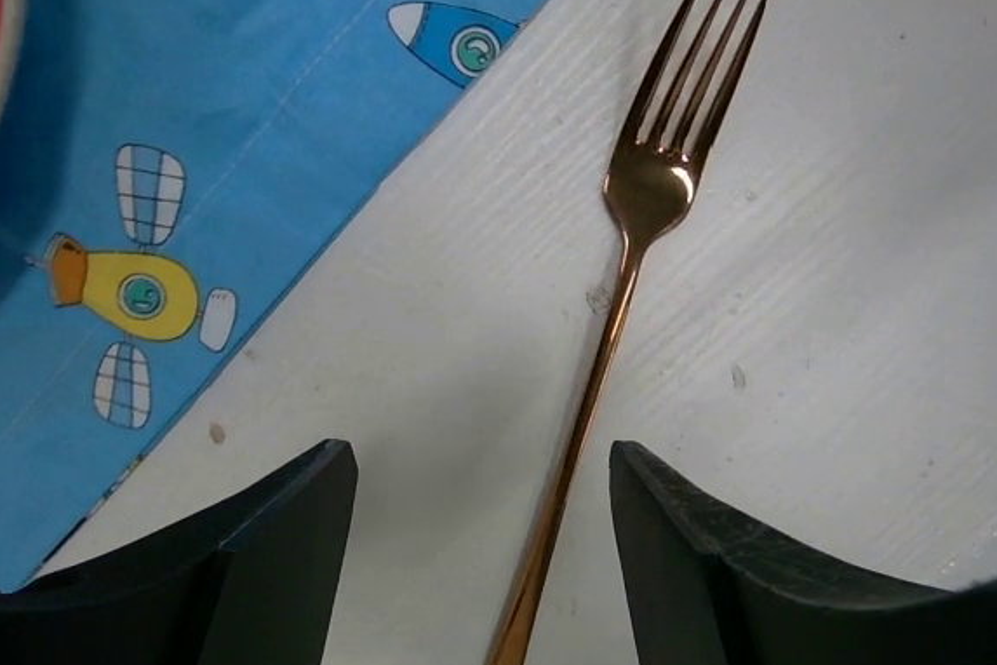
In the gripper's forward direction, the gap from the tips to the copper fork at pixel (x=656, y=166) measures 7 centimetres.
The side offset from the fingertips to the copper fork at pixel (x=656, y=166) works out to 4 centimetres to the right.
